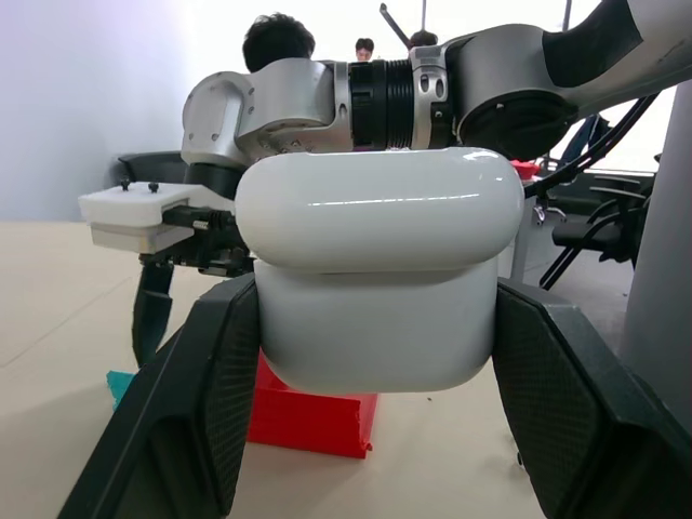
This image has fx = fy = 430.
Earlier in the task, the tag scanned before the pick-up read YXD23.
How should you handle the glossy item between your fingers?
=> Hold it with a gentle, steady grip so its smooth surface doesn't slip or get scratched.
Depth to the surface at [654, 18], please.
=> 21.4 cm
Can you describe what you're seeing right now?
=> My black gripper fingers are holding a glossy white rounded case above a pale table, with a red object, another robot arm and people in the background.
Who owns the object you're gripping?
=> I can't tell from the photo.
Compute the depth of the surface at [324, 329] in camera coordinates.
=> 8.7 cm
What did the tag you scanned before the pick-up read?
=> The tag read YXD23.
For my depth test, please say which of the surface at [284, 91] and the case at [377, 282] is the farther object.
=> the surface at [284, 91]
